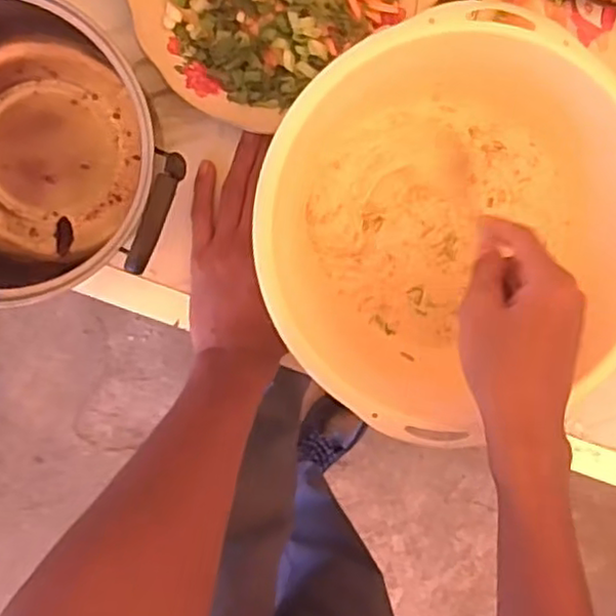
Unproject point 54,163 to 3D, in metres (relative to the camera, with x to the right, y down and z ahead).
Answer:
(-0.172, -0.103, 0.492)

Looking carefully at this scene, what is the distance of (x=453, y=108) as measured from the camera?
0.467 m

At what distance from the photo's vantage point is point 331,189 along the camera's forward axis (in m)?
0.453

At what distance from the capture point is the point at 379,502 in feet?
4.368

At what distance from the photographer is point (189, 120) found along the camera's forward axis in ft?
1.578

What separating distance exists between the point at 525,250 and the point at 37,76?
34.8 cm

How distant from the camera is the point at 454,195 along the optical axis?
476 mm

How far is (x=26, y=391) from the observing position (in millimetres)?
1345

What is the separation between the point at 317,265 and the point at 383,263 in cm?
4.7

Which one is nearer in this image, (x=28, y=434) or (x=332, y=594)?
(x=332, y=594)

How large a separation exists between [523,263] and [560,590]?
0.567 ft

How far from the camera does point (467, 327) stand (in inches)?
14.84

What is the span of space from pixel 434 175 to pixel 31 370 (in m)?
1.053

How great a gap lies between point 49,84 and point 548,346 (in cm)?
37.3

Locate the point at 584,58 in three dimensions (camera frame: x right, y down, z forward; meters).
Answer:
(0.163, -0.146, 0.375)

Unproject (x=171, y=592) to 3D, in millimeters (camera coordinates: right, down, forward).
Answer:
(-49, 106, 275)

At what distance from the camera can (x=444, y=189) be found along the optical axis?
1.559 feet

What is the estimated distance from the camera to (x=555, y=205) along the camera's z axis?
475 mm
